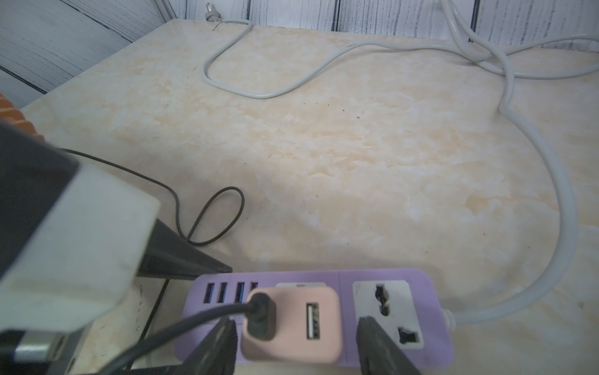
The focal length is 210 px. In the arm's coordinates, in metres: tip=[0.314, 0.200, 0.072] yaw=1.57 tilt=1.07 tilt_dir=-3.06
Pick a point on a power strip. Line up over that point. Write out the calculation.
Power strip: at (394, 294)
Spot straight below the gripper: (297, 316)
Offset right in the picture ≈ 0.048 m
Offset up in the picture ≈ 0.011 m
Picture right, in the arm's axes = (cos(yaw), sin(yaw)) = (cos(1.57), sin(1.57)) = (0.001, 1.000)
Picture up, in the arm's axes = (-sin(yaw), cos(yaw)) = (-1.000, 0.001)
Move = offset right × picture right + offset up × picture up = 0.048 × (0.001, 1.000) + 0.011 × (-1.000, 0.001) = (-0.011, 0.048) m
New position = tip + move = (0.314, 0.200) + (-0.011, 0.048) = (0.303, 0.248) m
Length of the move = √((-0.011)² + 0.048²) = 0.049 m
Already lined up (within 0.02 m)? 0.049 ≥ 0.02, so no
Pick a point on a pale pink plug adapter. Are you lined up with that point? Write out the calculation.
Pale pink plug adapter: at (306, 340)
Spot straight below the gripper: (297, 316)
Offset right in the picture ≈ 0.006 m
Offset up in the picture ≈ -0.009 m
Picture right, in the arm's axes = (cos(yaw), sin(yaw)) = (cos(1.57), sin(1.57)) = (0.001, 1.000)
Picture up, in the arm's axes = (-sin(yaw), cos(yaw)) = (-1.000, 0.001)
Move = offset right × picture right + offset up × picture up = 0.006 × (0.001, 1.000) + (-0.009) × (-1.000, 0.001) = (0.009, 0.006) m
New position = tip + move = (0.314, 0.200) + (0.009, 0.006) = (0.323, 0.206) m
Length of the move = √(0.009² + 0.006²) = 0.011 m
Lined up (within 0.02 m)? 0.011 < 0.02, so yes
